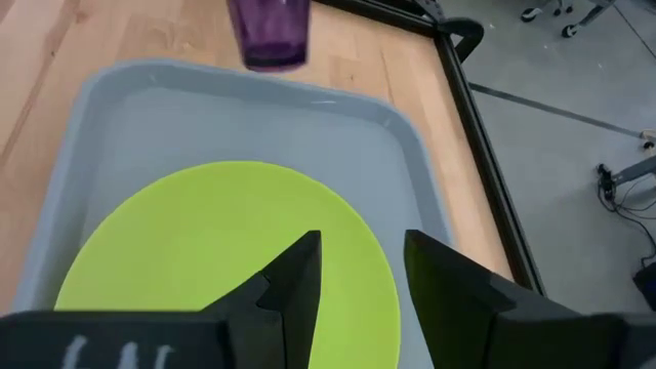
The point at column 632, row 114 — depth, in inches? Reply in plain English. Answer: The estimated depth of the point at column 632, row 114 from the camera is 117.8 in.
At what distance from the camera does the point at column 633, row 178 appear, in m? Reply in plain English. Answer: The distance between the lens and the point at column 633, row 178 is 2.210 m.
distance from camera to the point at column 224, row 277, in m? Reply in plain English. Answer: Measured from the camera, the point at column 224, row 277 is 0.259 m away.
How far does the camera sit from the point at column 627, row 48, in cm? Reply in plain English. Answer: Along the camera's viewing axis, the point at column 627, row 48 is 377.0 cm out.
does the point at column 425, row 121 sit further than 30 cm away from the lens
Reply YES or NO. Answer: YES
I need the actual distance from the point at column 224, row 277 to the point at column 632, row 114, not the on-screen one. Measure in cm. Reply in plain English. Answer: A straight line from the point at column 224, row 277 to the point at column 632, row 114 would be 401.1 cm long.
